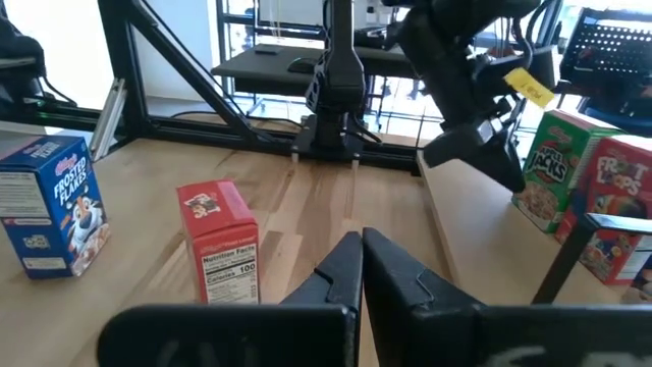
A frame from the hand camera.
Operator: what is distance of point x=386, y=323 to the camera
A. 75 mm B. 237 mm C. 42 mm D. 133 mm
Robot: A.
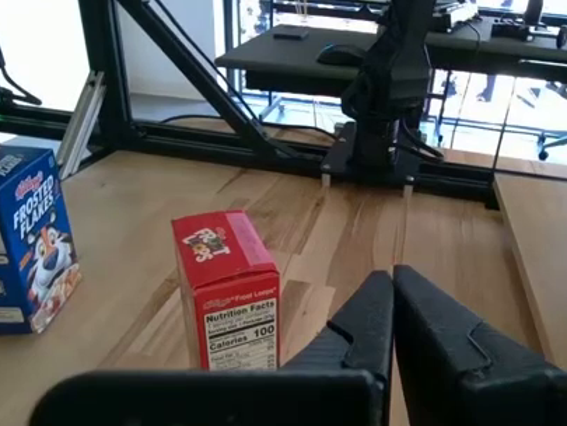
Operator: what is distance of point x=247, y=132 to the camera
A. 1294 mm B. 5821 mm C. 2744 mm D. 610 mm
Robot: D.
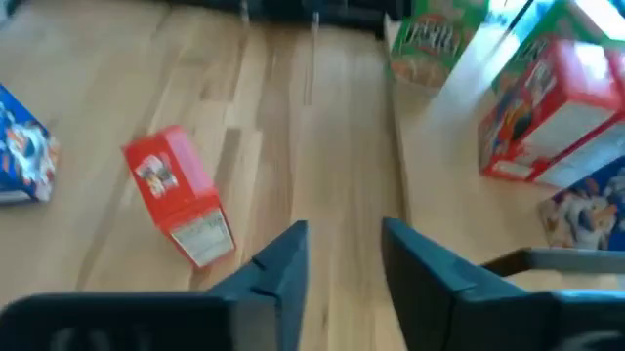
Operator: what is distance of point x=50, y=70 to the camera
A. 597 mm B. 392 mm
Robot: B.
